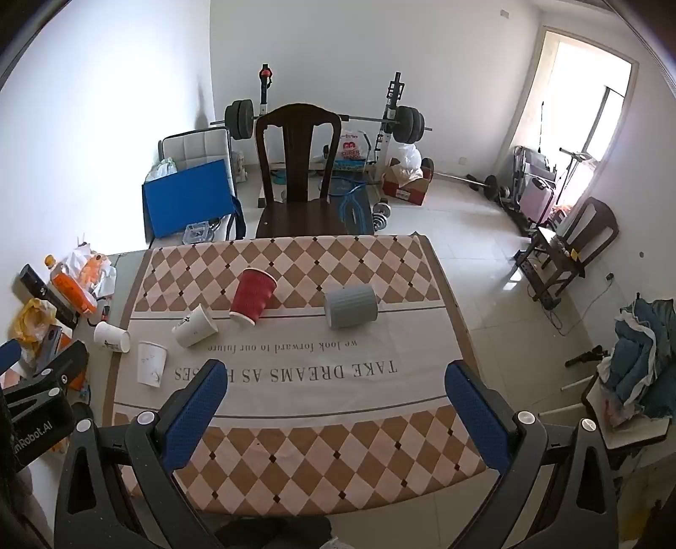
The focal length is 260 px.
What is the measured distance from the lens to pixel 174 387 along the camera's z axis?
45.9 centimetres

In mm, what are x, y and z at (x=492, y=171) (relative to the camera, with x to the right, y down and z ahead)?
(1882, -1387, 2502)

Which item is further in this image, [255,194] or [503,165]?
[503,165]

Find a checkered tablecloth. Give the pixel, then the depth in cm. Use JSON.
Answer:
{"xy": [330, 456], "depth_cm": 42.0}

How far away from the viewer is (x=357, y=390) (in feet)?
1.66

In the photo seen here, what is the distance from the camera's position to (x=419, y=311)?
2.089ft

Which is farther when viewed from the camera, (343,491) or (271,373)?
(271,373)

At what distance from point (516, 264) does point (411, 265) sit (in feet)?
5.89

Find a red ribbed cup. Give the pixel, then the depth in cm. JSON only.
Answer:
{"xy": [252, 296], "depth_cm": 54.2}

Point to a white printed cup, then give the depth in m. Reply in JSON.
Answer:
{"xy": [195, 326], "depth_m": 0.491}

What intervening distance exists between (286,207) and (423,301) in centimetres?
99.4

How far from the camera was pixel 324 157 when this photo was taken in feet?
6.77

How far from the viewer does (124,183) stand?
786 millimetres

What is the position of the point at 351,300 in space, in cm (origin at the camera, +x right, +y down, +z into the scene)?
(3.2, 2.7, 54.0)

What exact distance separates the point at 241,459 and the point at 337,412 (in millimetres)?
216

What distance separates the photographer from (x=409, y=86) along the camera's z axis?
1727 millimetres

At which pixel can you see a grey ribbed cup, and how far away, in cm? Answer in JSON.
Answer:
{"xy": [351, 306], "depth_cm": 53.7}

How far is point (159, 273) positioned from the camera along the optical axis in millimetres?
629

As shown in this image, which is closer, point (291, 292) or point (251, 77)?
point (291, 292)

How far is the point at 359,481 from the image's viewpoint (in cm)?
39.4

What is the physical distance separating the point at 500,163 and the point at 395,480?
3211 millimetres
